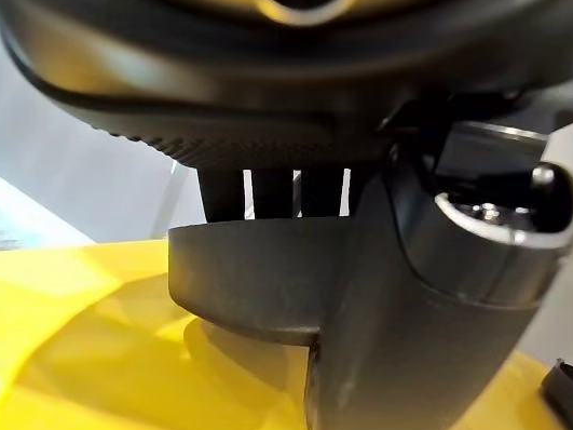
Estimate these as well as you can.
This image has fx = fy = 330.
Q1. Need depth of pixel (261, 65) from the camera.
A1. about 51 mm

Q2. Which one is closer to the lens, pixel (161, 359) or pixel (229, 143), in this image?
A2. pixel (229, 143)

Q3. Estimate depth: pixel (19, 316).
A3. about 97 mm

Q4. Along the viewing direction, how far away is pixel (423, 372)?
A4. about 64 mm

